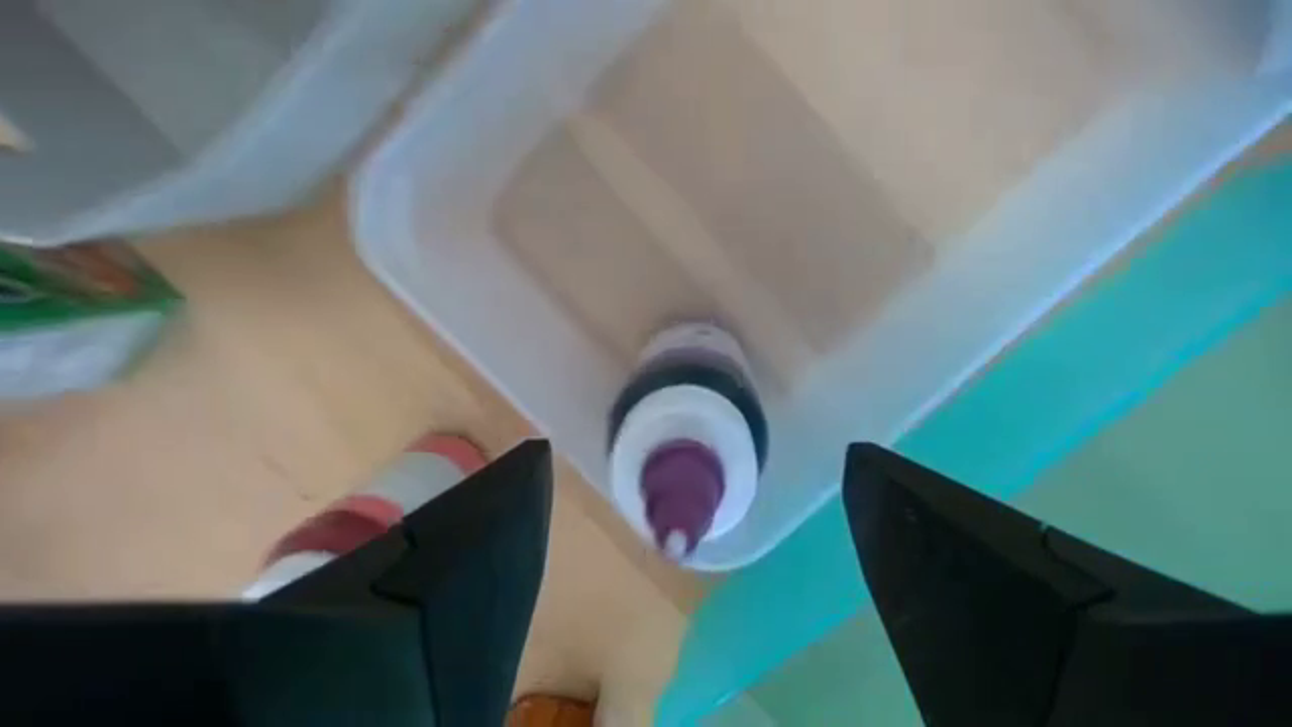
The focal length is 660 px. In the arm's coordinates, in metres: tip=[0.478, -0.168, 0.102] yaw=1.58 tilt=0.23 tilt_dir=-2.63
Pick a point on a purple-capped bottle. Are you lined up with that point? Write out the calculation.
Purple-capped bottle: at (687, 461)
Going straight down, the gripper lands at: (706, 464)
Error right in the image: about -0.004 m
Error up in the image: about 0.000 m
Image right, in the arm's axes = (cos(yaw), sin(yaw)) = (cos(1.58), sin(1.58)) = (-0.009, 1.000)
Image up, in the arm's axes = (-sin(yaw), cos(yaw)) = (-1.000, -0.009)
Move = error right * image right + error up * image up = -0.004 * (-0.009, 1.000) + 0.000 * (-1.000, -0.009) = (0.000, -0.004) m
Target = tip + move = (0.478, -0.168) + (0.000, -0.004) = (0.478, -0.172) m
Distance to move = sqrt(0.000^2 + (-0.004)^2) = 0.004 m
Lined up (within 0.02 m)? 0.004 < 0.02, so yes
